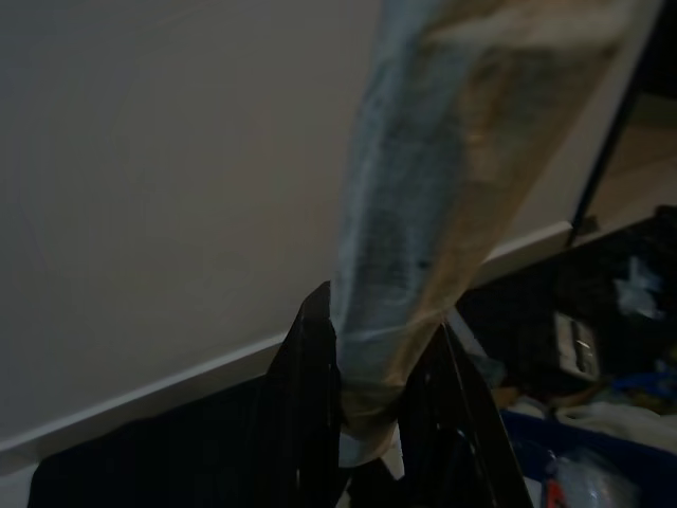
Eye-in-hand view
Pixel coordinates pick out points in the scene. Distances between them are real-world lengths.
[request] what is distance between the spot at (266, 43) and the spot at (569, 291)
[reply] Around 69.9 cm
[request] Roughly how far is the spot at (295, 375) from the spot at (44, 422) in the actual scene?
[reply] Around 79.5 cm
[request] Depth estimate for the spot at (44, 422), please.
[reply] Around 66.5 cm
[request] Report the depth value at the spot at (266, 43).
[reply] Around 37.7 cm
[request] Which sits closer to the camera, the spot at (546, 276) or the spot at (138, 170), in this frame?
[reply] The spot at (138, 170)
[request] What is the distance between the spot at (546, 276) and the spot at (647, 306), measured point to point?
[reply] Around 17.2 cm
[request] So is the spot at (569, 291) further from the camera than 100 cm, would you say? Write 1 for yes and 0 for no.
[reply] 0
[request] checking depth order, the spot at (295, 375) or the spot at (647, 306) nearer the camera?
[reply] The spot at (295, 375)
